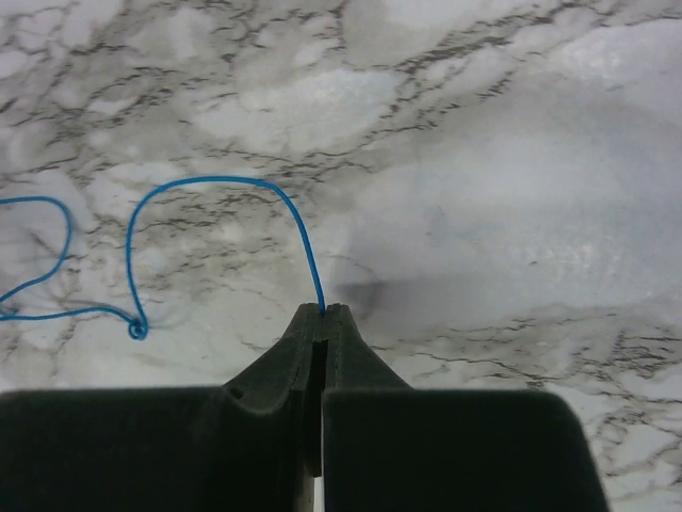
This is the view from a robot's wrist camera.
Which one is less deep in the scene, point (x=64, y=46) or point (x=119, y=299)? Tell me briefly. point (x=64, y=46)
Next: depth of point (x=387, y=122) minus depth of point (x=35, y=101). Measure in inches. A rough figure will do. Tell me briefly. -1 in.
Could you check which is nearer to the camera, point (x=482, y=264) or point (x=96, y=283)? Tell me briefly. Closer: point (x=482, y=264)
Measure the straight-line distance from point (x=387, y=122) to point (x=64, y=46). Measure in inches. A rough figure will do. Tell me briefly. Roughly 5 in.
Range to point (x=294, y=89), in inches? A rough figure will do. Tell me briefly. Approximately 6 in.
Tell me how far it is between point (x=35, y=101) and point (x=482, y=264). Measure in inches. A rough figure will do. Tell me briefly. 7 in or so.
